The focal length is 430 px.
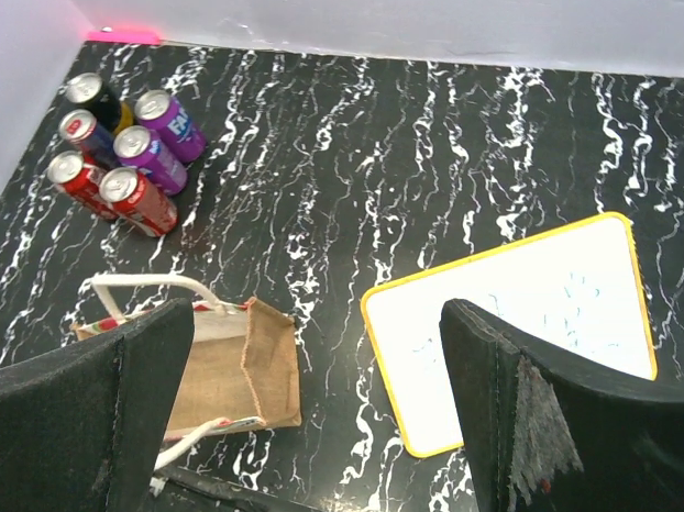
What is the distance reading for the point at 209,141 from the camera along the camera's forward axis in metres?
0.744

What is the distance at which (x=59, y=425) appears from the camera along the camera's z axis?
2.94 inches

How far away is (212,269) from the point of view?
653 mm

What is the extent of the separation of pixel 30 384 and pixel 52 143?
902 millimetres

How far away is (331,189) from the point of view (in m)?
0.674

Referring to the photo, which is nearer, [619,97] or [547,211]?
[547,211]

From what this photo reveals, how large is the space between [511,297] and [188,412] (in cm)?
43.6

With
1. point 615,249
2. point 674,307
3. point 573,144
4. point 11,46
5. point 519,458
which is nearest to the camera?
point 519,458

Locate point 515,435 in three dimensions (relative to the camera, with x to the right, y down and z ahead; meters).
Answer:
(0.037, 0.039, 0.093)

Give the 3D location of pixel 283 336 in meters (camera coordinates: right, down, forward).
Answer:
(-0.077, 0.106, 0.566)

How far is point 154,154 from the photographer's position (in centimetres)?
62.3

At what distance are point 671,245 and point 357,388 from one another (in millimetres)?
455

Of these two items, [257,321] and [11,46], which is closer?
[257,321]

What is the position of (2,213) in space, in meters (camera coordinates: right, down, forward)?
(-0.598, -0.075, 0.753)

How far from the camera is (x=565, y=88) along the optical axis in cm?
67.8

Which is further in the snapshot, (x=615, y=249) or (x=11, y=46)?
(x=11, y=46)

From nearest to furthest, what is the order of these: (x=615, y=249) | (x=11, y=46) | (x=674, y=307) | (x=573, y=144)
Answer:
(x=615, y=249)
(x=674, y=307)
(x=573, y=144)
(x=11, y=46)

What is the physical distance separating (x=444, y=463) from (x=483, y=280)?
23.0cm

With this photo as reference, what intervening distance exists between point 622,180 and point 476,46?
30.9cm

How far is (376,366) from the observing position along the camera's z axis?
1.860 ft

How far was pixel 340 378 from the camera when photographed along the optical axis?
568mm

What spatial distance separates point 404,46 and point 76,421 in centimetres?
77.6

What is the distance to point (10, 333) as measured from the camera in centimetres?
66.3
